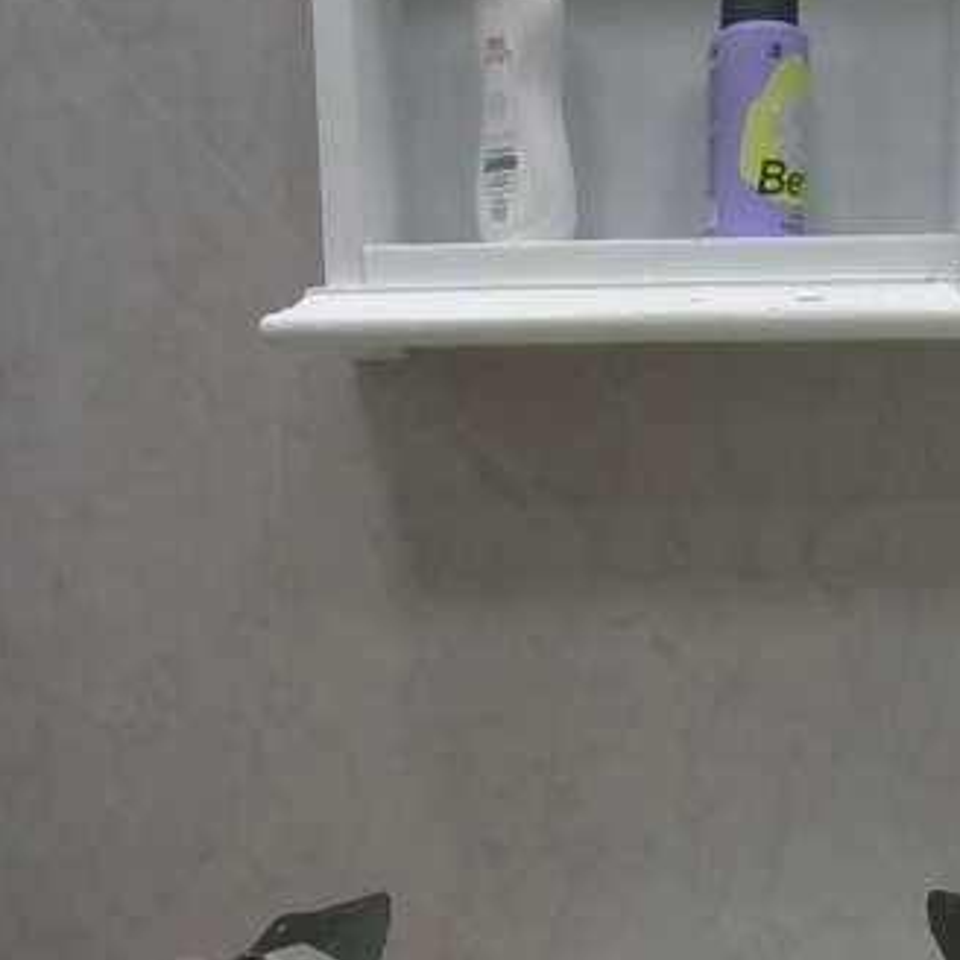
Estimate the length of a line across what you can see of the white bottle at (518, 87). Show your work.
True size ≈ 3.4 cm
Edge pixels: (484, 87), (560, 87)
Size in the image = 560 − 484 = 76 px
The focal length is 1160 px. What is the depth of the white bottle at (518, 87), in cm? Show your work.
Distance from the camera = focal length × true size / size in the image = 1160 × 3.4 / 76 = 51.9 cm
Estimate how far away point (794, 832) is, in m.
0.635
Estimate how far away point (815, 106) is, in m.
0.563
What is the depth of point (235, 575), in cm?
63.7
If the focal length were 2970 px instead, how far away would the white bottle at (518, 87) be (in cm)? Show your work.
Distance from the camera = focal length × true size / size in the image = 2970 × 3.4 / 76 = 132.9 cm
